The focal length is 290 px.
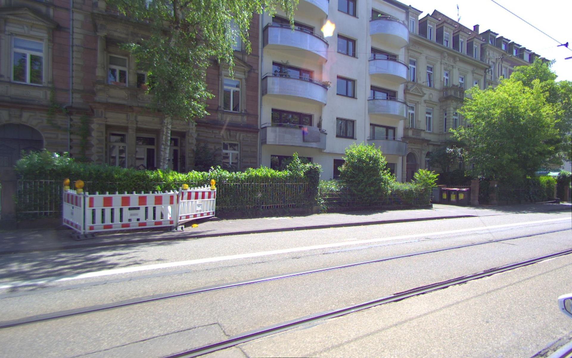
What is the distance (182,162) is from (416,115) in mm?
20138

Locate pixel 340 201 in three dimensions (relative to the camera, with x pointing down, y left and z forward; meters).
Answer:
(0.96, -2.51, 14.19)

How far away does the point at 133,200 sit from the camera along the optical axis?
25.9ft

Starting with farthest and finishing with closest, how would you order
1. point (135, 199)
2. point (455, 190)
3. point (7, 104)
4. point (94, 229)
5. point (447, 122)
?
point (447, 122) → point (455, 190) → point (7, 104) → point (94, 229) → point (135, 199)

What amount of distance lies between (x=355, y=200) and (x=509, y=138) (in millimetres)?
16171

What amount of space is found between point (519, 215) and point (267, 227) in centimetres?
1166

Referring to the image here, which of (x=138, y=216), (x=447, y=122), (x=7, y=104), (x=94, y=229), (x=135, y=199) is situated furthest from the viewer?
(x=447, y=122)

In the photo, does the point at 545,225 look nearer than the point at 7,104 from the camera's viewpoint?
Yes

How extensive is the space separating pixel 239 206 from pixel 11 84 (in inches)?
433

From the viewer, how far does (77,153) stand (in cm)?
1337

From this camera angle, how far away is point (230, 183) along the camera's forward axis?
11.1 meters

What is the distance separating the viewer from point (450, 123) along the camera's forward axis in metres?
27.1

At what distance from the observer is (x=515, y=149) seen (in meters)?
22.9

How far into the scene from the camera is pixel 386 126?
24269 millimetres

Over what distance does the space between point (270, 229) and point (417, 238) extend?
392 centimetres

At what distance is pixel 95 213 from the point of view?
29.2ft

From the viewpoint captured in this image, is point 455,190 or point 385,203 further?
point 455,190

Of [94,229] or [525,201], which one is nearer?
[94,229]

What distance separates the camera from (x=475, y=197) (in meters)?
19.7

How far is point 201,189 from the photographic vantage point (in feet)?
32.0

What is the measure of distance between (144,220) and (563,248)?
33.7ft

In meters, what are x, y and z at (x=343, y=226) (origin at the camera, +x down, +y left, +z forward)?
(1.36, -1.71, 9.11)

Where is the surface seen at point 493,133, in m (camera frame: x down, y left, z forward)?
(-3.26, -14.60, 20.87)
